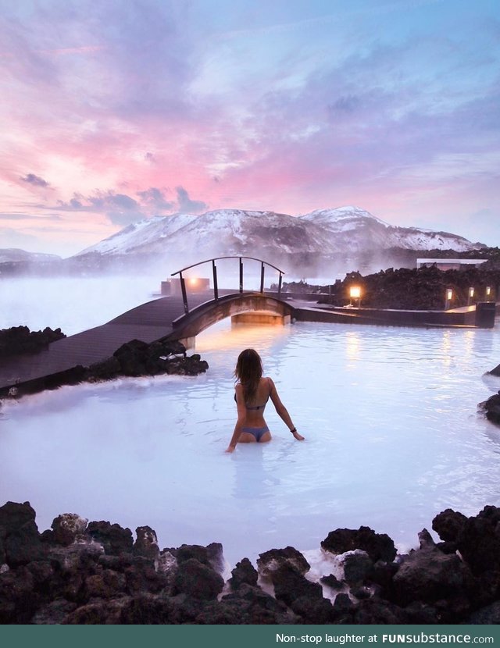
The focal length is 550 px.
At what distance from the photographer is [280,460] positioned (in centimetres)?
432

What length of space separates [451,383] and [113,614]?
5.97 meters

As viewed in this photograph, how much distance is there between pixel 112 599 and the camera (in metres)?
2.16

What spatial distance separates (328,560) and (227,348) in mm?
7482

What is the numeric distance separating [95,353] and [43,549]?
5321 millimetres

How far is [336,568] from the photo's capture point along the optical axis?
2711 millimetres

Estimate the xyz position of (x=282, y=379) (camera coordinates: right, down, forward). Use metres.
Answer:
(0.44, 0.75, 7.53)

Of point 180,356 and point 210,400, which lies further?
point 180,356

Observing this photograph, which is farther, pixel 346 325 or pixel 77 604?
pixel 346 325

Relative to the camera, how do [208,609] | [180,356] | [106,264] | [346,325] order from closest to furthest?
[208,609], [180,356], [346,325], [106,264]

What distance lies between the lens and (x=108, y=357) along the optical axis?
7434 mm

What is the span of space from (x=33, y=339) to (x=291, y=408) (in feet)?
13.0

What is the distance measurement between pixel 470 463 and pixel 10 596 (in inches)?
135

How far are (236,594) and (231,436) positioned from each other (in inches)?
103

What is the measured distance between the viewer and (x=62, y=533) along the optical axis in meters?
2.82

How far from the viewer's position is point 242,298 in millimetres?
11023

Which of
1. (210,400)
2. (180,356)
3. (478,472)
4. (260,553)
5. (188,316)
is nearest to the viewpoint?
(260,553)

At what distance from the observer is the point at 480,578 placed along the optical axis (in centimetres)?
229

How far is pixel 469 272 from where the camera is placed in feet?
62.5

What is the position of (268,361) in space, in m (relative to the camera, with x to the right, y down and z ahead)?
(0.29, 0.60, 8.80)

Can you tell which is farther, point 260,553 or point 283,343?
point 283,343

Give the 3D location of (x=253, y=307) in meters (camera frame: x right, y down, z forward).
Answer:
(0.07, -0.36, 11.71)

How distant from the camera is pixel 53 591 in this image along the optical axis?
227 centimetres
